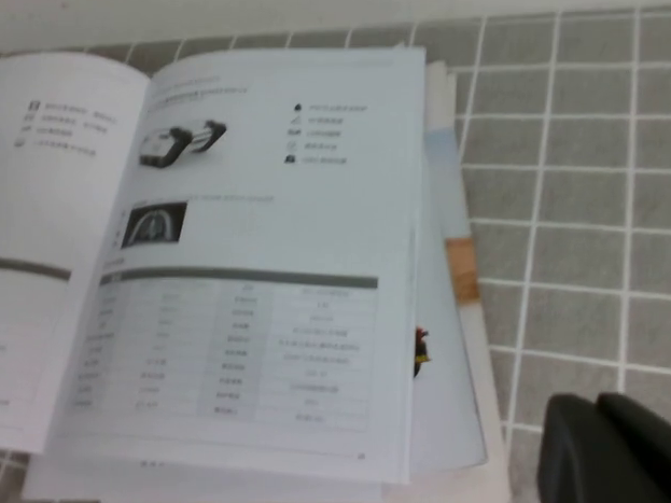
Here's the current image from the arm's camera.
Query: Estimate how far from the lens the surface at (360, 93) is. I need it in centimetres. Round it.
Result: 44 centimeters
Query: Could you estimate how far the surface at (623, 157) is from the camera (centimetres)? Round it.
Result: 38 centimeters
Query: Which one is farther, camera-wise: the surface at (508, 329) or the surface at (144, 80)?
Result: The surface at (144, 80)
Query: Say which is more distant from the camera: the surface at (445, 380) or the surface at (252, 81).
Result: The surface at (252, 81)
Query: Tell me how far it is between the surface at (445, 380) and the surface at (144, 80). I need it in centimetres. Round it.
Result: 32 centimeters
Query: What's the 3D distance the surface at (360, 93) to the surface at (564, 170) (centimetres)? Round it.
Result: 14 centimeters
